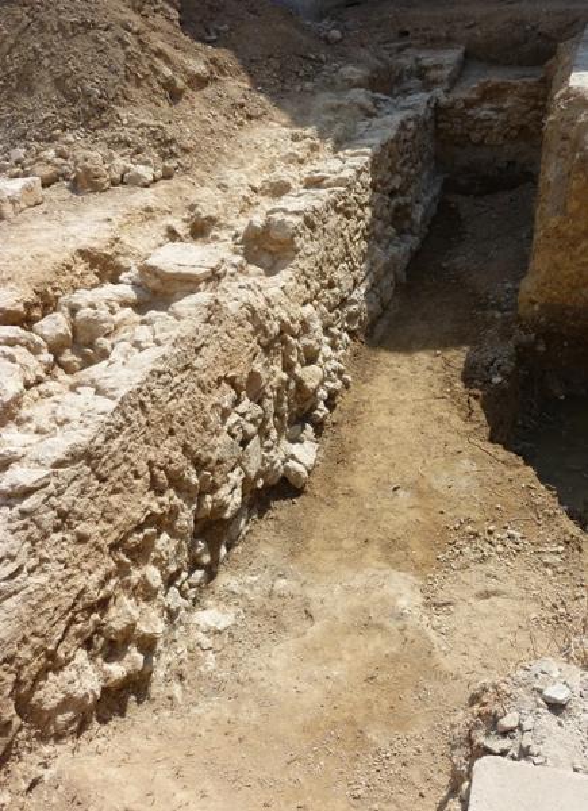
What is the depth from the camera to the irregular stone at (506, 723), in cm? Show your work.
Edge pixels: (496, 730), (519, 714)
Actual size across the view: about 11.5 cm
Size in the image = sqrt((519 - 496)^2 + (730 - 714)^2) = 28 px
Focal length: about 710 px
Distance from the camera = focal length * actual size / size in the image = 710 * 11.5 / 28 = 291.6 cm
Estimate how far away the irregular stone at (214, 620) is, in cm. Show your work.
Edge pixels: (192, 620), (235, 620)
Actual size across the view: about 25.8 cm
Size in the image = 235 - 192 = 43 px
Distance from the camera = focal length * actual size / size in the image = 710 * 25.8 / 43 = 426.0 cm
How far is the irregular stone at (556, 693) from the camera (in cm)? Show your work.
Edge pixels: (541, 694), (571, 694)
Actual size across the view: about 12.7 cm
Size in the image = 571 - 541 = 30 px
Distance from the camera = focal length * actual size / size in the image = 710 * 12.7 / 30 = 300.6 cm
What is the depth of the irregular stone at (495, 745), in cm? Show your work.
Edge pixels: (482, 745), (512, 745)
Actual size across the view: about 12.0 cm
Size in the image = 512 - 482 = 30 px
Distance from the camera = focal length * actual size / size in the image = 710 * 12.0 / 30 = 284.0 cm
